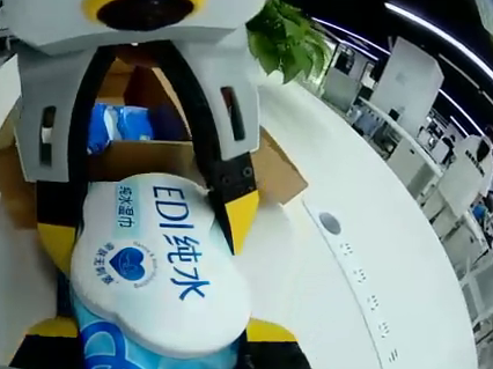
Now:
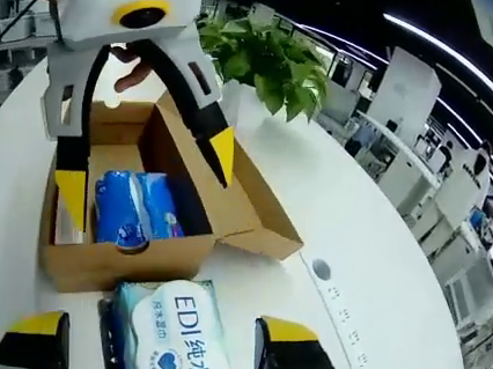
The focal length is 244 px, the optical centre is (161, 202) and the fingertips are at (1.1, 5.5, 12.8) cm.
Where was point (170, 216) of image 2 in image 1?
[146, 137]
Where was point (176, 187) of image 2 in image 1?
[157, 117]
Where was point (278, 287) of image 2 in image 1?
[280, 234]
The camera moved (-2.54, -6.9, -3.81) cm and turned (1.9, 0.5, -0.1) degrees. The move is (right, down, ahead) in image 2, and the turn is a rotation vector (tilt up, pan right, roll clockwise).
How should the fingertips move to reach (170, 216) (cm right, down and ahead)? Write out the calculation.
In image 1: (146, 137)
Lens distortion: small
Without the rotation = (146, 137) rotated by (-1.9, -0.5, 0.1) degrees = (144, 146)
Disparity in y = 146 - 216 = -70 px
Pixels from centre = 146 - 202 = -56 px
Depth = (focal length · move down - pixels from centre · move ahead) / disparity = (244 · (-6.9) - (-56) · (-3.81)) / (-70) = (-1683.6 - 213.36) / (-70) = -1896.96 / (-70) = 27.1 cm
Right of the camera = (x - centre x) · depth / focal length = (170 - 161) · 27.1 / 244 = 1.0 cm
Down from the camera = (y - centre y) · depth / focal length = (216 - 202) · 27.1 / 244 = 1.6 cm
Offset = (right, down, depth) - fingertips = (1.0, 1.6, 27.1) - (1.1, 5.5, 12.8) = (-0.1, -3.9, 14.3) cm
Would the fingertips close on that exact spot? no
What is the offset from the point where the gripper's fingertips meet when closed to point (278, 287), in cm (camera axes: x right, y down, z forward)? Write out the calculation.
In image 1: (280, 234)
Lens distortion: too large to triangulate
Depth ≈ 29.1 cm
Right of the camera ≈ 15.9 cm
Down from the camera ≈ 11.5 cm
Offset = (right, down, depth) - fingertips = (15.9, 11.5, 29.1) - (1.1, 5.5, 12.8) = (14.8, 6.0, 16.3) cm
Would the fingertips close on that exact spot? no
